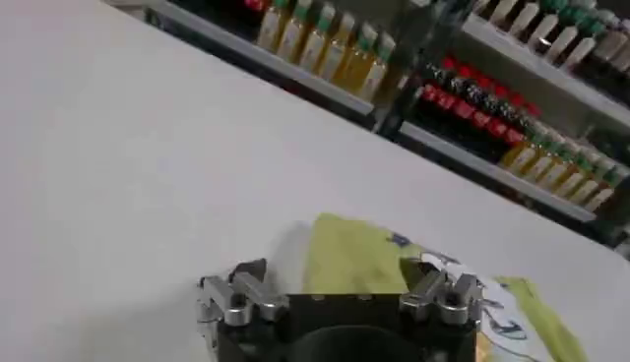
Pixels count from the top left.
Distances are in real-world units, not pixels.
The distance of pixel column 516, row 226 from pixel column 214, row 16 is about 99.6 cm.
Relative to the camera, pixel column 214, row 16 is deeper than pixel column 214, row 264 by 78.6 cm.
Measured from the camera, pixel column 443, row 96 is 109.4 cm away.
